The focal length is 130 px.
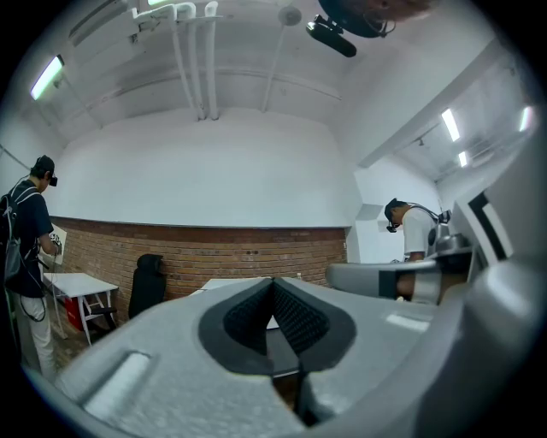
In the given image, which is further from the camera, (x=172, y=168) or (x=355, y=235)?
(x=355, y=235)

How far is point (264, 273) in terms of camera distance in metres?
1.173

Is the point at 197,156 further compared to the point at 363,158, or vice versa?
the point at 363,158

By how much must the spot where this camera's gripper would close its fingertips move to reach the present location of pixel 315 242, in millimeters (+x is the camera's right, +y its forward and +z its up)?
(449, 1257, -226)

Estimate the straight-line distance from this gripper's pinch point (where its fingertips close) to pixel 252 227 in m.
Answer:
1.067

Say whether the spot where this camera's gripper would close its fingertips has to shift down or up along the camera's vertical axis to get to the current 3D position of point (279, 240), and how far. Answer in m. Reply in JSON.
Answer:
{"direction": "down", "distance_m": 0.186}

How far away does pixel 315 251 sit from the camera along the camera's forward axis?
134.0cm

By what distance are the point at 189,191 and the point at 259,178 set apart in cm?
69.2

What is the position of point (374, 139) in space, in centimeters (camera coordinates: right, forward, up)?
(113.8, 110.6, 88.8)

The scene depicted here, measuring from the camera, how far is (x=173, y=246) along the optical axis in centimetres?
104.1

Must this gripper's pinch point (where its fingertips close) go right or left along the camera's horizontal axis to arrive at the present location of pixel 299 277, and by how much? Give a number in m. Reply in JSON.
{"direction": "right", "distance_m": 0.235}

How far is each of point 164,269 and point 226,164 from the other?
3.974 feet

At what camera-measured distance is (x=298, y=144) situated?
4.979ft

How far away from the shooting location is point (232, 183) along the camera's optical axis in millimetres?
1185

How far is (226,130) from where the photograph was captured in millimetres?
1335

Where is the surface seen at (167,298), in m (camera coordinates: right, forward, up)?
(-1.036, 0.904, -0.792)

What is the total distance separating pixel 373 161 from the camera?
1.312 metres

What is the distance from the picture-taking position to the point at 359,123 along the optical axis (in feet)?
4.144

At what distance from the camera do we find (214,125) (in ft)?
4.329

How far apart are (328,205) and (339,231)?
0.377 m

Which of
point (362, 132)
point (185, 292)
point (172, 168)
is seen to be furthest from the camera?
point (362, 132)

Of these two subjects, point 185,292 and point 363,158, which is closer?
point 185,292

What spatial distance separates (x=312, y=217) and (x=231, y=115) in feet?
5.563

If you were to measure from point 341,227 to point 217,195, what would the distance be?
144.2 cm

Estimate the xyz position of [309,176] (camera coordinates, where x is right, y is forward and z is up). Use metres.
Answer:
(0.406, 1.409, 0.465)

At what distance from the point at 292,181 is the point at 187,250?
1.260m

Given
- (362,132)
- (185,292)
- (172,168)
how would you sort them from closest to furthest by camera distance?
(185,292), (172,168), (362,132)
